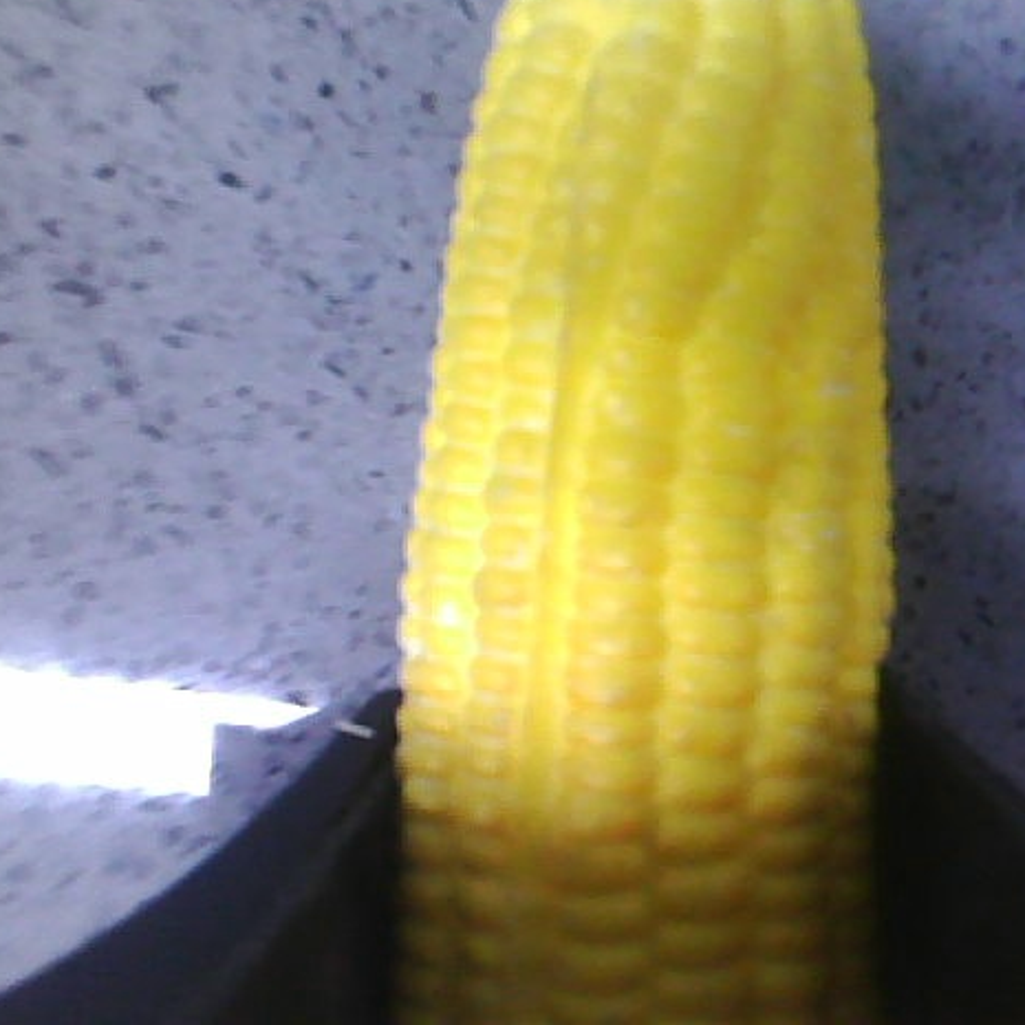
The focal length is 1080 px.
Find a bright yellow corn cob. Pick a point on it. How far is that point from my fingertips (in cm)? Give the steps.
Where the fingertips would meet: at (644, 768), depth ~ 11.7 cm
Bright yellow corn cob: at (651, 594), depth ~ 9.3 cm
Ahead = object depth - fingertip depth = 9.3 - 11.7 = -2.4 cm
Right of the fingertips ~ 0.0 cm
Down from the fingertips ~ -2.1 cm
Distance = sqrt(ahead**2 + right**2 + down**2) = sqrt((-2.4)**2 + 0.0**2 + (-2.1)**2) = 3.2 cm
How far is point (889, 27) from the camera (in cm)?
14.9
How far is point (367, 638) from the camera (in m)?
0.143
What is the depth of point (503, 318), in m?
0.099
